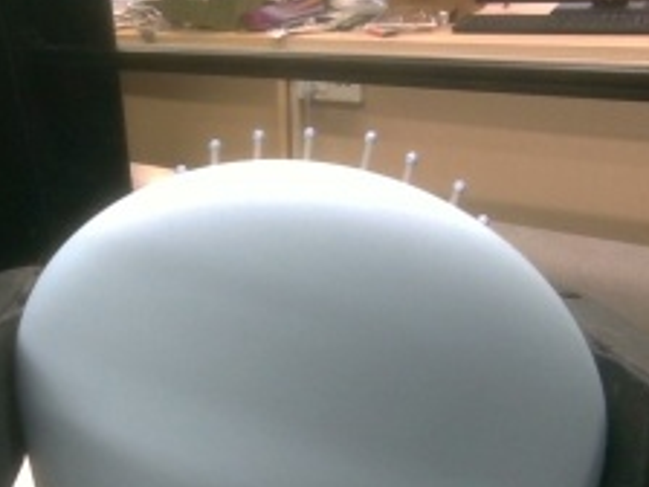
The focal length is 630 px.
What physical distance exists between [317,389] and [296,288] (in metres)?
0.012

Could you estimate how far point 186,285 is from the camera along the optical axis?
0.239ft

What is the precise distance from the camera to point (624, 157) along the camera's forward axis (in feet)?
4.782

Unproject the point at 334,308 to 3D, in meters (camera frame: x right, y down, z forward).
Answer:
(0.001, 0.007, 0.073)

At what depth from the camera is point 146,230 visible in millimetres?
74

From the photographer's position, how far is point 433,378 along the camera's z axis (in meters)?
0.074

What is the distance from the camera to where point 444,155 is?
63.63 inches

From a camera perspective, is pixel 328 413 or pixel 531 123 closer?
pixel 328 413

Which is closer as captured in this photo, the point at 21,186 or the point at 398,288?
the point at 398,288

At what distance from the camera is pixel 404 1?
1702 mm

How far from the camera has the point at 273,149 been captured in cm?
179.0

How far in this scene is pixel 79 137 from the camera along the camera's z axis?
1.357 meters

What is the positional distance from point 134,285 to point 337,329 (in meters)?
0.024

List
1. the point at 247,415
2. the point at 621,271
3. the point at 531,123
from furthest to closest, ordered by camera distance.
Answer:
the point at 621,271
the point at 531,123
the point at 247,415

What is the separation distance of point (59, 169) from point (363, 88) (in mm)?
769

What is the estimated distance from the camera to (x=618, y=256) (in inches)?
85.62

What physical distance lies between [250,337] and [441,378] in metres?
0.022

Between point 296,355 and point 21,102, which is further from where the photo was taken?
point 21,102

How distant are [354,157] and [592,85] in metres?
0.825

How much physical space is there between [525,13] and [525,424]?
5.763 feet

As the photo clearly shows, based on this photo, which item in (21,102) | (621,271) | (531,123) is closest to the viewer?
(21,102)

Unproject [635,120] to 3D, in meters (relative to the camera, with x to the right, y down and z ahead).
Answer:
(0.619, -0.249, 1.420)

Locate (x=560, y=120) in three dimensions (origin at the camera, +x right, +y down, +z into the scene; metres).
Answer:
(0.496, -0.264, 1.476)
